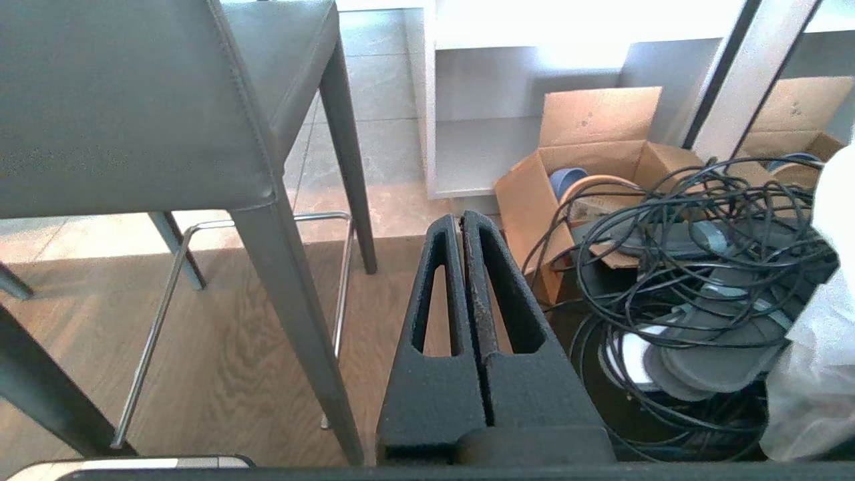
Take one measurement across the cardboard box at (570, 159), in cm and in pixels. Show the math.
Physical span: about 36.5 cm
Edge pixels: (498, 201), (654, 111)
Span in pixels = sqrt((654 - 498)^2 + (201 - 111)^2) = 180 px
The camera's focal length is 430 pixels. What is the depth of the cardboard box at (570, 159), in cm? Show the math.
Depth = focal length * physical span / span in pixels = 430 * 36.5 / 180 = 87.2 cm
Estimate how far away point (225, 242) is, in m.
1.046
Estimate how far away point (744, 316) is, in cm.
48.9
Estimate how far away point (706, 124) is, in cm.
89.3
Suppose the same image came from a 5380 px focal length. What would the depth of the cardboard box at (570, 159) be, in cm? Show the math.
Depth = focal length * physical span / span in pixels = 5380 * 36.5 / 180 = 1090.9 cm
